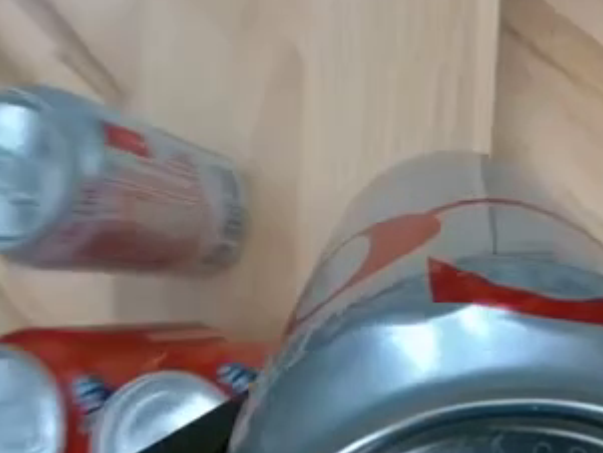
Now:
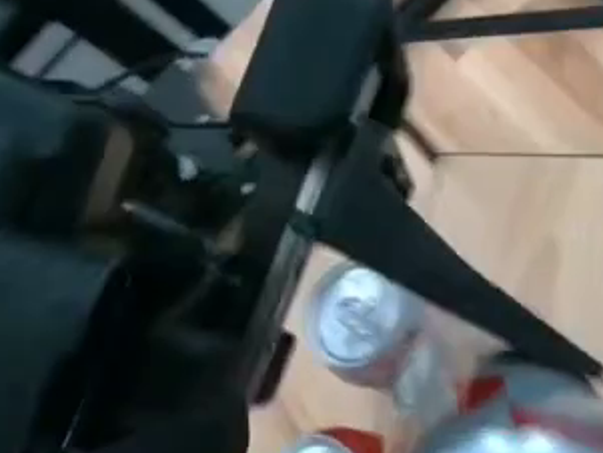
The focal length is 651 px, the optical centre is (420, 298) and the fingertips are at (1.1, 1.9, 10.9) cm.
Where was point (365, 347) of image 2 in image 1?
[30, 216]
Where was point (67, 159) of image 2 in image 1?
out of view
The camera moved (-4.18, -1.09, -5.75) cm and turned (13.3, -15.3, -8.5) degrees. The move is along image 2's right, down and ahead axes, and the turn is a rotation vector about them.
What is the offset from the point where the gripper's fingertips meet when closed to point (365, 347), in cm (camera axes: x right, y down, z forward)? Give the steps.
Match in image 1: (30, 216)
Lens distortion: small
With the camera's turn undone = (30, 216) rotated by (-13.3, 15.3, 8.5) degrees = (244, 330)
Disparity in x = 244 - 365 = -121 px
Pixels from centre = 244 - 420 = -176 px
Depth = (focal length · move right - pixels from centre · move ahead) / disparity = (651 · (-4.18) - (-176) · (-5.75)) / (-121) = (-2721.18 - 1012) / (-121) = -3733.18 / (-121) = 30.9 cm
Right of the camera = (x - centre x) · depth / focal length = (365 - 420) · 30.9 / 651 = -2.6 cm
Down from the camera = (y - centre y) · depth / focal length = (347 - 298) · 30.9 / 651 = 2.3 cm
From the fingertips = (right, down, depth) - fingertips = (-2.6, 2.3, 30.9) - (1.1, 1.9, 10.9) = (-3.7, 0.4, 20.0) cm
Between the fingers? no
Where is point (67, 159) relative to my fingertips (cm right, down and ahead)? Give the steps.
Match in image 1: out of view, so can't triangulate
Estimated depth ≈ 9.8 cm
Right of the camera = (x - centre x) · depth / focal length = (67 - 420) · 9.8 / 651 = -5.3 cm
Down from the camera = (y - centre y) · depth / focal length = (159 - 298) · 9.8 / 651 = -2.1 cm
From the fingertips = (right, down, depth) - fingertips = (-5.3, -2.1, 9.8) - (1.1, 1.9, 10.9) = (-6.4, -4.0, -1.1) cm
Between the fingers? no
